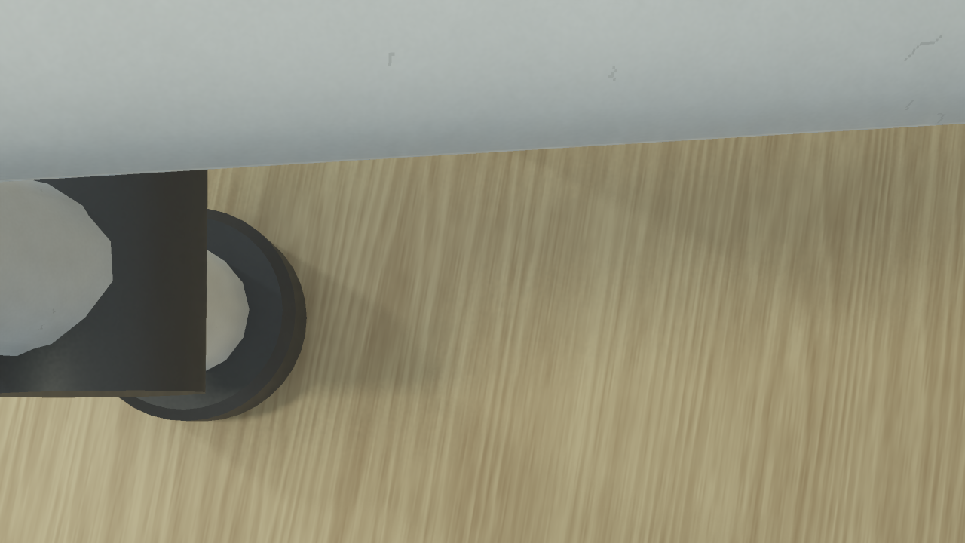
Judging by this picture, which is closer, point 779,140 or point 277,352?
point 277,352

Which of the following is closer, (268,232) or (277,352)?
(277,352)

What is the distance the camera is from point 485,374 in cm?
45.1

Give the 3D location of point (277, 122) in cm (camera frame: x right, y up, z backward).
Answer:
(-2.6, 1.9, -14.8)

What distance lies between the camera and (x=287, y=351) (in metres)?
0.422

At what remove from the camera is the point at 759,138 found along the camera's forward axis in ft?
1.518

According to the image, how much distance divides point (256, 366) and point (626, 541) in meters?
0.153

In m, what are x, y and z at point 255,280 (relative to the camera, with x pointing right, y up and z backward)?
(-0.081, -0.003, -0.420)

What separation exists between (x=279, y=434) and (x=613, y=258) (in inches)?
5.71

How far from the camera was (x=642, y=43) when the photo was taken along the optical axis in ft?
0.496

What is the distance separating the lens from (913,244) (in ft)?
1.500

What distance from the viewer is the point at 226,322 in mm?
388

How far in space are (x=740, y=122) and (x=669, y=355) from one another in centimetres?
29.2

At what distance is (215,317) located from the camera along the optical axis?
1.221ft

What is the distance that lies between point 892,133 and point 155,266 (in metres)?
0.297

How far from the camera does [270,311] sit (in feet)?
1.374

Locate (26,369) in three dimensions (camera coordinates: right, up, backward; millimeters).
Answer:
(-114, -24, -294)

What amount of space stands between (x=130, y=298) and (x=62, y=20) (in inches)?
6.81

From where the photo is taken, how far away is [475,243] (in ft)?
1.500
